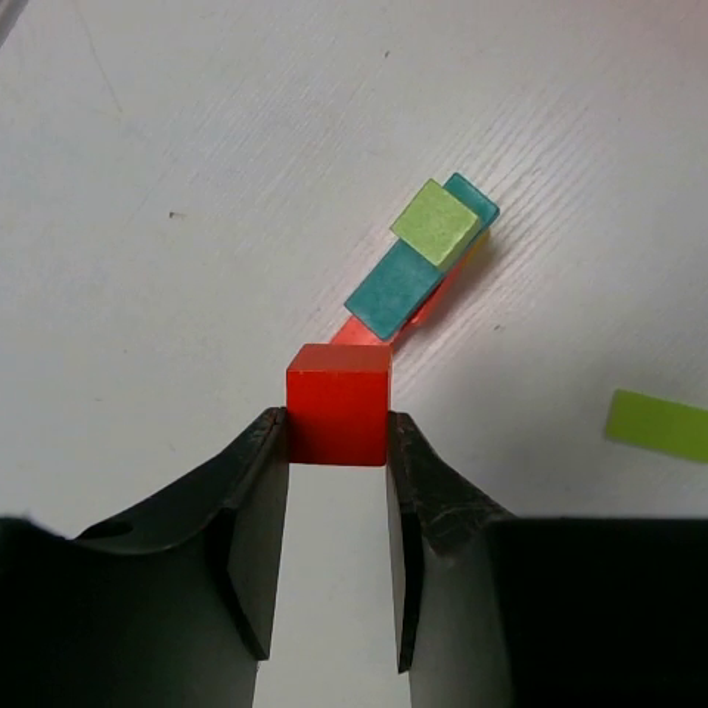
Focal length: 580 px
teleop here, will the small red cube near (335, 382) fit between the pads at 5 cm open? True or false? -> True.
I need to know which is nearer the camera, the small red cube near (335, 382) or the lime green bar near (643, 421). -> small red cube
